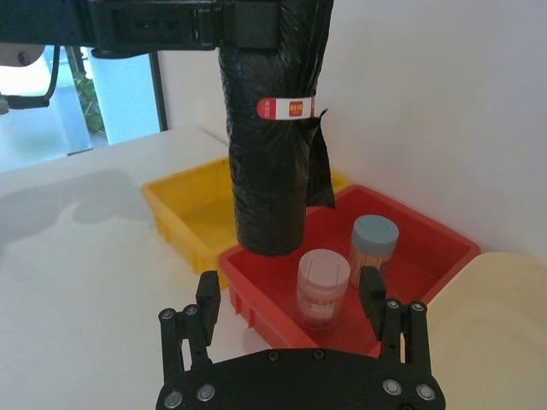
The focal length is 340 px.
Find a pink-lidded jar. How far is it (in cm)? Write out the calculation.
Position in the image: (323, 269)
Endpoints: (318, 332), (326, 249)
Size in pixels = sqrt((326 - 318)^2 + (332 - 249)^2) = 83 px
Actual size ≈ 8.5 cm
Distance = focal length * actual size / size in pixels = 340 * 8.5 / 83 = 34.8 cm
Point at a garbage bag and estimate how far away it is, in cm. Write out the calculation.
Position in the image: (279, 170)
Endpoints: (227, 127), (320, 127)
Size in pixels = 320 - 227 = 93 px
Actual size ≈ 4.9 cm
Distance = focal length * actual size / size in pixels = 340 * 4.9 / 93 = 17.9 cm
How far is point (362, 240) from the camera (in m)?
0.364
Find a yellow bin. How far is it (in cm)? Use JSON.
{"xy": [191, 202], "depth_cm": 51.5}
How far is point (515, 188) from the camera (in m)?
0.346
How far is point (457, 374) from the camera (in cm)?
32.6
